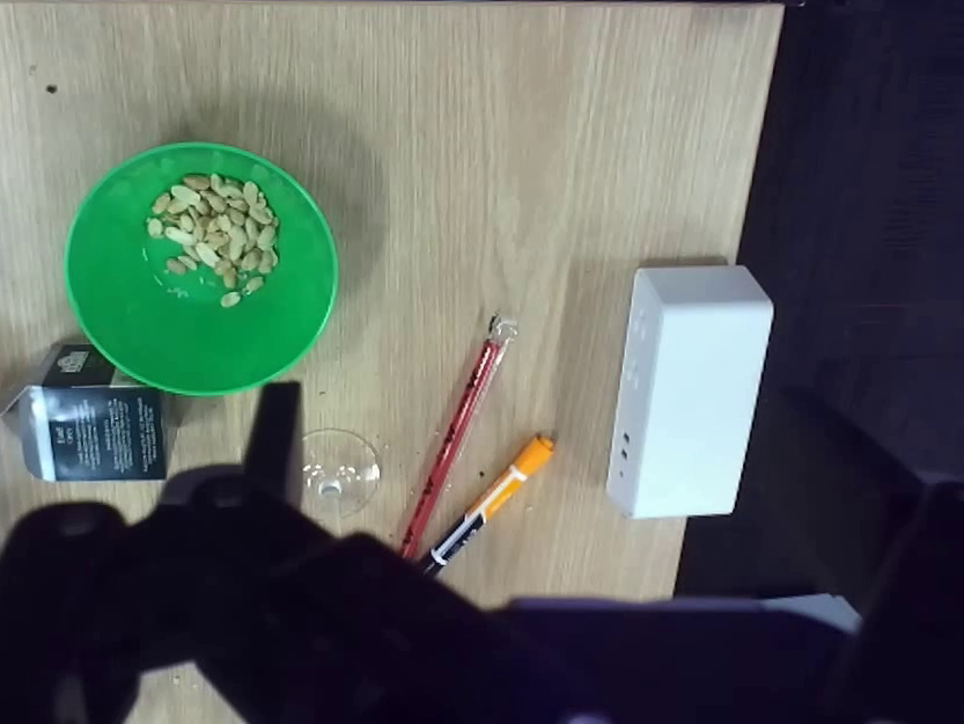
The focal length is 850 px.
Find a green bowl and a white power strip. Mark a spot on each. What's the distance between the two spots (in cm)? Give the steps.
Green bowl: pixel (198, 349), depth ≈ 54.6 cm
White power strip: pixel (701, 305), depth ≈ 55.9 cm
Difference across the image ≈ 33.0 cm
Depth difference = 55.9 − 54.6 = 1.3 cm
Distance = √(difference across the image² + depth difference²) = √(33.0² + 1.3²) = 33.0 cm
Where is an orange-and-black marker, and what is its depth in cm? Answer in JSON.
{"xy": [537, 450], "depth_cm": 64.8}
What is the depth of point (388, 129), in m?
0.55
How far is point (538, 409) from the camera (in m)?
0.65
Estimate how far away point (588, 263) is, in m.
0.61
